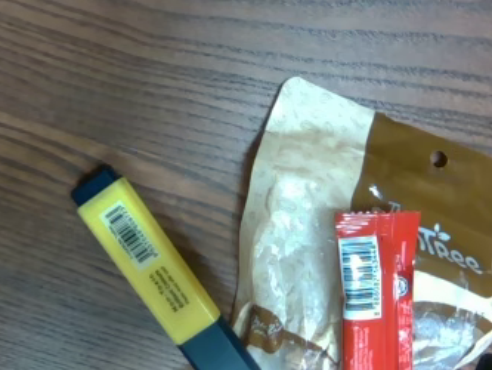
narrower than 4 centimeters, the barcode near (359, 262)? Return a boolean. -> true
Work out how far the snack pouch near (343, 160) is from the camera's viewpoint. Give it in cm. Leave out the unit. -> 20.5
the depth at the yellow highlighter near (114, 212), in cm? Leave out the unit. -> 20.7
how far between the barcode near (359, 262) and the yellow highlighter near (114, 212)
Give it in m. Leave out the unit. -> 0.103
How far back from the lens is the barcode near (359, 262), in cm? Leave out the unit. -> 18.8
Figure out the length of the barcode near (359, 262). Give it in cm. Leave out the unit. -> 3.2
